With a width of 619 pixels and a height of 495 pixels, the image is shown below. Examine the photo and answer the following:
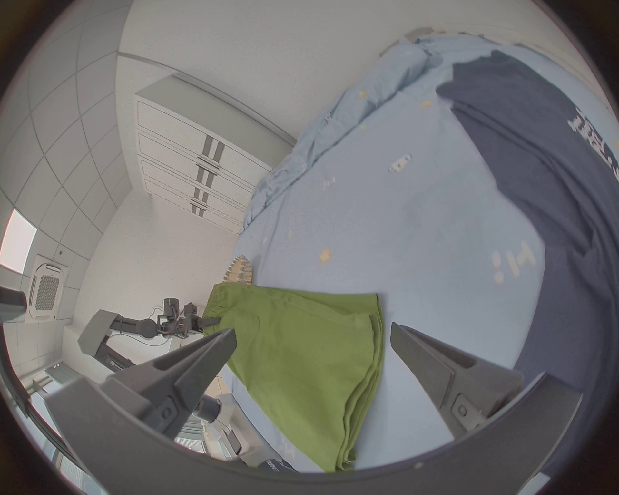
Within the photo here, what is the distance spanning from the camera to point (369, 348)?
188 millimetres

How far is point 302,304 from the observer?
0.317 m

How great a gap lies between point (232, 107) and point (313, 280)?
1897 millimetres

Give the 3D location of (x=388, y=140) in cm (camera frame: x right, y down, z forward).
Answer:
(18.5, -25.0, 32.6)

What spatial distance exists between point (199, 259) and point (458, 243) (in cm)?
354.9

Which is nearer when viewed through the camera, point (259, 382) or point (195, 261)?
point (259, 382)

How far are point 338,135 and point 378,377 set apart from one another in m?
0.687

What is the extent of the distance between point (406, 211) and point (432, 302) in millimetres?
138

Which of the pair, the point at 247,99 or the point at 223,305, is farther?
the point at 247,99

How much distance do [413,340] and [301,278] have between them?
330 mm

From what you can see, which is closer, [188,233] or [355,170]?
[355,170]

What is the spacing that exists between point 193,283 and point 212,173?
235.7 cm

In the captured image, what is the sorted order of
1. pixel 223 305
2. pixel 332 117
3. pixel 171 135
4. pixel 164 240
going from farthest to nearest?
pixel 164 240 > pixel 171 135 > pixel 332 117 > pixel 223 305

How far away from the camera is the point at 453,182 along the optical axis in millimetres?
179

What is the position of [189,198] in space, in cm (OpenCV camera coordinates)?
(-162.5, -67.1, 192.6)

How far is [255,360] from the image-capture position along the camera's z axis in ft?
1.080

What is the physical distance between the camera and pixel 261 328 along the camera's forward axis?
1.231 feet

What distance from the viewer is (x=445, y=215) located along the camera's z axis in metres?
0.178

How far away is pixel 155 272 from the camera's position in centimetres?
252.3

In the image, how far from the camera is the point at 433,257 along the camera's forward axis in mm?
175

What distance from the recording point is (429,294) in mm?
163

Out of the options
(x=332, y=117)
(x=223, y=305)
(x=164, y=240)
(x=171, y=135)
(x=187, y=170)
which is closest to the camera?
(x=223, y=305)

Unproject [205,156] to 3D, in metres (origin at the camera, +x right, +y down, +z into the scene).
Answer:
(-0.973, -0.868, 1.296)
